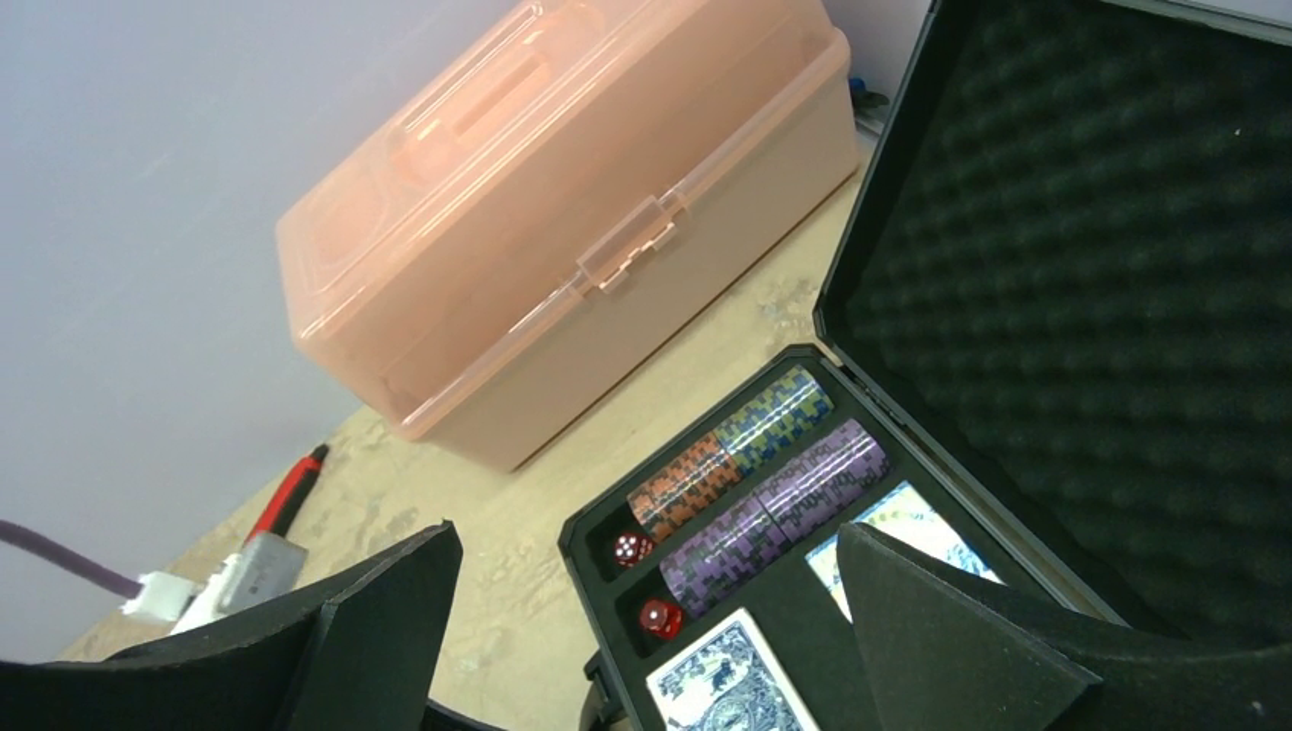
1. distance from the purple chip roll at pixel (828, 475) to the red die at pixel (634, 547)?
Roughly 0.130 metres
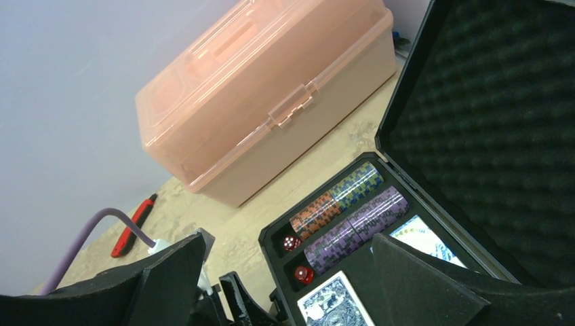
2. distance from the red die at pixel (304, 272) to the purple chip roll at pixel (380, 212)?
Roughly 0.121 metres
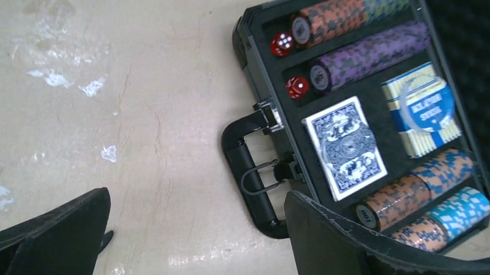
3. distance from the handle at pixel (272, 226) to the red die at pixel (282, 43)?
Roughly 0.193 metres
